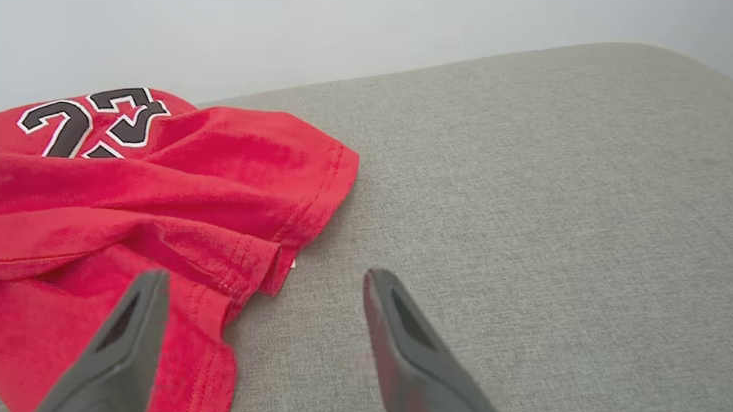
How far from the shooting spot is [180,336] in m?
0.197

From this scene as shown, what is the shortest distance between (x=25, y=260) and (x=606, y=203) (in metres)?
0.301

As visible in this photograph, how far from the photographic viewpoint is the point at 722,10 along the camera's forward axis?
65.2 centimetres

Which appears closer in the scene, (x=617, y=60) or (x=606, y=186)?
(x=606, y=186)

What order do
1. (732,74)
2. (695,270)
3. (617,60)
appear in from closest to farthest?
(695,270) < (617,60) < (732,74)

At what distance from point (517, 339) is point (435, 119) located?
0.189m

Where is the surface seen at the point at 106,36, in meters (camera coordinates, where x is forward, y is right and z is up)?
(0.537, -0.301, 0.199)

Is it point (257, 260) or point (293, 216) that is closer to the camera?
point (257, 260)

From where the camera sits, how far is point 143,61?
56.1cm

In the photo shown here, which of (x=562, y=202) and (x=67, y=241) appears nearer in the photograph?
(x=67, y=241)

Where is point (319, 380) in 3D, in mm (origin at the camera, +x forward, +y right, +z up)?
(206, -20, -75)

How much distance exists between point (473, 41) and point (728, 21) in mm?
308

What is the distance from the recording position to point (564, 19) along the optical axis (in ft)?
2.049

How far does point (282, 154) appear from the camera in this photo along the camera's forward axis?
28.0cm

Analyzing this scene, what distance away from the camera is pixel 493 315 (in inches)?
9.18

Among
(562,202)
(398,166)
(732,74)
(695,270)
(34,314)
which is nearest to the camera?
(34,314)

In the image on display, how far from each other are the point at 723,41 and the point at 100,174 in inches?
29.21

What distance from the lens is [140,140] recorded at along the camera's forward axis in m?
0.263

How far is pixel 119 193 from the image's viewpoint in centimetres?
23.1

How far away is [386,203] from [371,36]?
0.364 m

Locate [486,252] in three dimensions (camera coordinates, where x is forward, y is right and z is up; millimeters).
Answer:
(261, 59, -24)

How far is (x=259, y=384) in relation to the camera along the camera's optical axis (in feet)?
0.665

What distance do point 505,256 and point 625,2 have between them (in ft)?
1.647
